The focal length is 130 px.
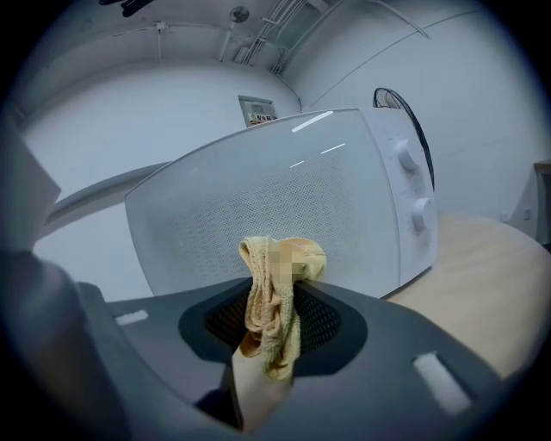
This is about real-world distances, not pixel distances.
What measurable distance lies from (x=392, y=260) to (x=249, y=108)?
1.683 meters

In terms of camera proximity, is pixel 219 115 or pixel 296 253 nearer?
pixel 296 253

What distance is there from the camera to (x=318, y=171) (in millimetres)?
121

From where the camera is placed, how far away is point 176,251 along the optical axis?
0.133 meters

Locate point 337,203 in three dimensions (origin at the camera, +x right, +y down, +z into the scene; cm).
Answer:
(6.2, -1.2, 12.3)

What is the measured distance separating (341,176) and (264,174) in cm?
7.7

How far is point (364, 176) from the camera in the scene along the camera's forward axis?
11.9 centimetres

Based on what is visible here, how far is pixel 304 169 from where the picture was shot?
0.122 meters

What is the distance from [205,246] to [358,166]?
0.186 metres

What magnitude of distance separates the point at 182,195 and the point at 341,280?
20.5 centimetres

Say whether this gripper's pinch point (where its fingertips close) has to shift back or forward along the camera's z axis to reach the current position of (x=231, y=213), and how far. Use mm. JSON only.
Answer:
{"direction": "forward", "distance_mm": 21}

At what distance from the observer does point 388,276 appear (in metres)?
0.127

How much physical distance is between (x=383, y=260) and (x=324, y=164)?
13.4cm

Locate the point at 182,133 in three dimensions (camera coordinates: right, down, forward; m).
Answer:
(-0.745, -0.662, 0.807)

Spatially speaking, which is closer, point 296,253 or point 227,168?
point 296,253

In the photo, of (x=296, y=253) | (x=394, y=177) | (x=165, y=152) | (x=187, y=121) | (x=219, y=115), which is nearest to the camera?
(x=296, y=253)

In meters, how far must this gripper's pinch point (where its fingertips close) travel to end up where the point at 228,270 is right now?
0.053

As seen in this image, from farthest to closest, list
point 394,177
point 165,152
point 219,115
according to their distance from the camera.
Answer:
point 219,115, point 165,152, point 394,177

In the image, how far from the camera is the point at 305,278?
90 millimetres

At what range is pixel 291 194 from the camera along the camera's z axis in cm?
12.4

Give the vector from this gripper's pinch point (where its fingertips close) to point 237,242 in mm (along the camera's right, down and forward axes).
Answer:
(-33, -25, 23)

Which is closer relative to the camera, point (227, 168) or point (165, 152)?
point (227, 168)

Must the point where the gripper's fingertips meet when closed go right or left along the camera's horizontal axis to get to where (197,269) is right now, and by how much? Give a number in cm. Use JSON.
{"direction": "left", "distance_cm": 8.6}

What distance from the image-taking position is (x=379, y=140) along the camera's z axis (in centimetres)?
11.5

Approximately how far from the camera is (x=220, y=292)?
6.7 centimetres

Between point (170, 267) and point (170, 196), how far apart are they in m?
0.091

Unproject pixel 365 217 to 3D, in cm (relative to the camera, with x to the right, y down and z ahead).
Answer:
(9.5, 0.2, 12.2)
